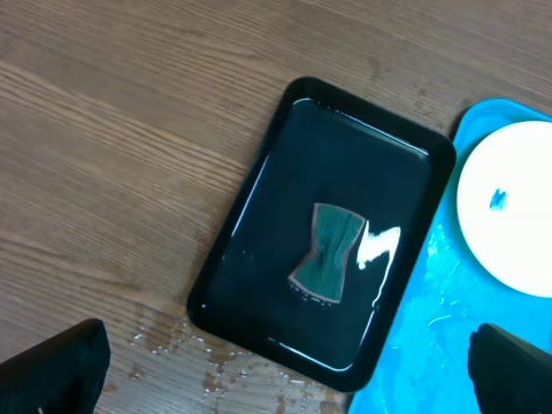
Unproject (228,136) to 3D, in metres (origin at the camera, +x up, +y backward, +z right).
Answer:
(0.077, -0.411, -0.052)

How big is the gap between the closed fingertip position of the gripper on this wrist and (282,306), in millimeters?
296

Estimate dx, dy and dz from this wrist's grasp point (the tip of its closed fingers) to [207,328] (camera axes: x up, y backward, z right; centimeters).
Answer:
(-8.6, -27.5, -7.0)

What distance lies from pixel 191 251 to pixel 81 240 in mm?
115

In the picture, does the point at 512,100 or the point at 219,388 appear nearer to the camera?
the point at 219,388

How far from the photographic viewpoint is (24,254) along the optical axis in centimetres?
39.3

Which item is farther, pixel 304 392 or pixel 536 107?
pixel 536 107

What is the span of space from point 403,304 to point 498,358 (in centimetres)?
32.4

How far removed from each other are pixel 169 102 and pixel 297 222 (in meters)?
0.19

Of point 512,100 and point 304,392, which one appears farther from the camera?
point 512,100

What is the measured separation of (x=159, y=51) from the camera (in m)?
0.42

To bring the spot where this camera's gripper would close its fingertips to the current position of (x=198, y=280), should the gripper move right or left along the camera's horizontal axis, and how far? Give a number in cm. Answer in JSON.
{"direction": "left", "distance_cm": 7.6}

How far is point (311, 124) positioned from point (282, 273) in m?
0.16

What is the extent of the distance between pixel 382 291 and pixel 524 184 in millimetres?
199

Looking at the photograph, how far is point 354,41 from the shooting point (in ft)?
1.40

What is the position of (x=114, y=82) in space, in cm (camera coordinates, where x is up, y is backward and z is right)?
(13.8, -41.9, -17.8)

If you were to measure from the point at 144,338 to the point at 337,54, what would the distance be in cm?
37.1

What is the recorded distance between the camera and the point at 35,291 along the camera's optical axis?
1.271ft

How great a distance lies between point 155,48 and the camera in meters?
0.42

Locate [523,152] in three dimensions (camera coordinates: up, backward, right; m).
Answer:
(0.060, -0.396, 0.271)

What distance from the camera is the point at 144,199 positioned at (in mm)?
401

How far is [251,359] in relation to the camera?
1.245 feet

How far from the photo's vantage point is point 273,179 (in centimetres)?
40.0

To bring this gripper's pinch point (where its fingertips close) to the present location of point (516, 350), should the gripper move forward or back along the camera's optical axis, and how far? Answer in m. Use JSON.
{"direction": "back", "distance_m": 0.019}

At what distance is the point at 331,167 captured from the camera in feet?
1.32
